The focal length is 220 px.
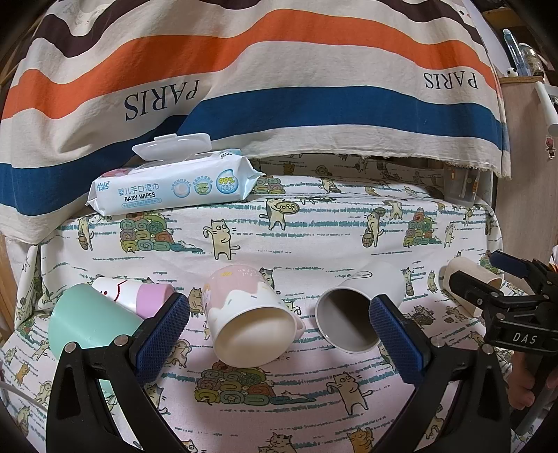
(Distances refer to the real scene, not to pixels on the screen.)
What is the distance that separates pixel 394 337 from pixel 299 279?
0.669 ft

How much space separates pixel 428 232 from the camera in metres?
0.295

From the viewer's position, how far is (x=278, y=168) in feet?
1.248

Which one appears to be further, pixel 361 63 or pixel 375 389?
pixel 361 63

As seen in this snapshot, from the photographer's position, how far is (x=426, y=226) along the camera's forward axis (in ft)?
0.954

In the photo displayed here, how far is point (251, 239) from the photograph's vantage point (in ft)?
0.814

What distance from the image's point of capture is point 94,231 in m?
0.205

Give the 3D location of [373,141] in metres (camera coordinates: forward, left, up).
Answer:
(0.275, -0.143, 0.136)

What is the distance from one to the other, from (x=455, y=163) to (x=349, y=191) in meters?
0.223

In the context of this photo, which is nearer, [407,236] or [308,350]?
[308,350]

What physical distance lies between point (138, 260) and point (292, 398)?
24.0 centimetres

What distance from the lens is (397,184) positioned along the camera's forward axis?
14.88 inches

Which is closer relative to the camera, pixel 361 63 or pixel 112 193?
pixel 112 193

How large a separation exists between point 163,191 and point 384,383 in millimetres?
304

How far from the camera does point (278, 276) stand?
272mm

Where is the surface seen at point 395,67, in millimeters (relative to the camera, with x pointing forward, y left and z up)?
(229, -192, 270)

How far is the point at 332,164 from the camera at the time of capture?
0.397 meters

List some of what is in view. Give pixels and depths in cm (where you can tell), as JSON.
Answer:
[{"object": "beige cup", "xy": [463, 266]}, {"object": "white cup", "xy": [359, 309], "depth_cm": 26.6}, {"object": "mint cup", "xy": [83, 320]}]
